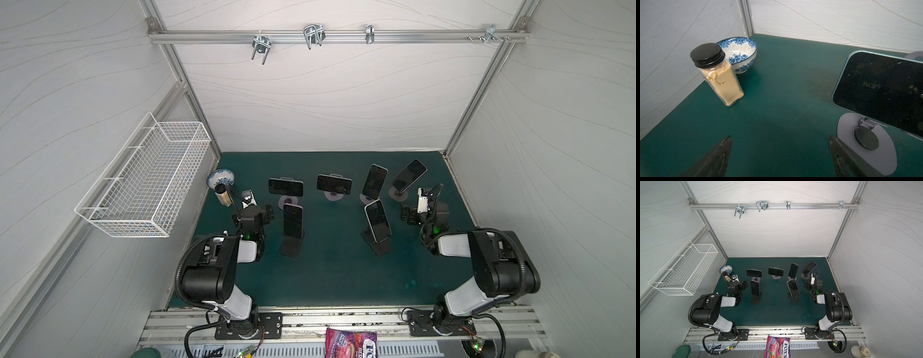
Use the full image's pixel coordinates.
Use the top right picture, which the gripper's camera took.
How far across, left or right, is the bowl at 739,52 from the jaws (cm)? Left by 11.7 centimetres.
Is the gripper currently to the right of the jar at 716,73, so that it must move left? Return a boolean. True
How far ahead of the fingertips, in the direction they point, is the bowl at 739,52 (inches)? 9.8 inches.
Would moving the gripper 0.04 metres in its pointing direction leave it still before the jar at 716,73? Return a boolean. True
